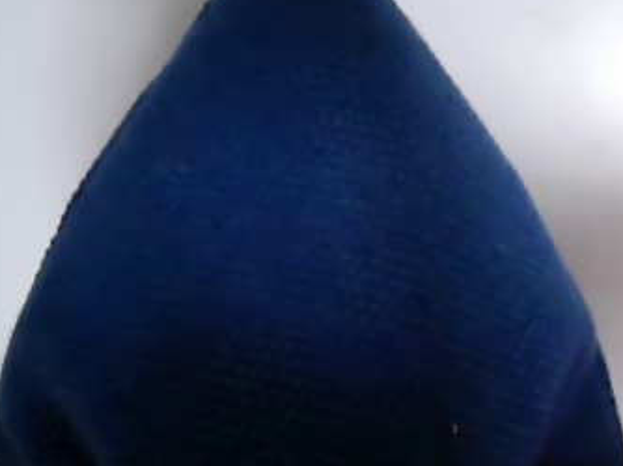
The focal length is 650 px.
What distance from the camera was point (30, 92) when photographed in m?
0.185

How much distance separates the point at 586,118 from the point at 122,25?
119 mm

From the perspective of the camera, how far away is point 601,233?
0.440ft

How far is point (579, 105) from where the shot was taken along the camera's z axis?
12.6cm

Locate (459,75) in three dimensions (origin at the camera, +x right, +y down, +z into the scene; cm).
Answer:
(3.0, -3.2, 13.1)

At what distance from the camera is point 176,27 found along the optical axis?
167 mm

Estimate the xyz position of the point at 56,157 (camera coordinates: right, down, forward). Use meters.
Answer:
(-0.076, -0.022, 0.192)

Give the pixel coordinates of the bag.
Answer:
[316,370]

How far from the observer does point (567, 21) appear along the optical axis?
122mm

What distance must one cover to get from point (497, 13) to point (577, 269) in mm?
56

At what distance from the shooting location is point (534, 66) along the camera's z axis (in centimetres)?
12.6

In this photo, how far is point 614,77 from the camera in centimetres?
12.3

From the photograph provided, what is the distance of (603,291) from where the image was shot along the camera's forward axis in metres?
0.139
